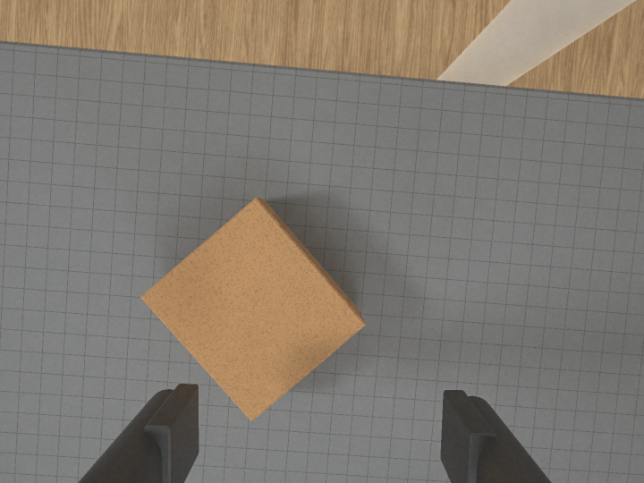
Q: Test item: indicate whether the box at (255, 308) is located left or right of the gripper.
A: My answer: left.
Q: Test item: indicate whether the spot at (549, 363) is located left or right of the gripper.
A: My answer: right.
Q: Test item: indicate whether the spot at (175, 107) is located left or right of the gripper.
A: My answer: left.
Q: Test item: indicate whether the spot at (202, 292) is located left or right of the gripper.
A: My answer: left.
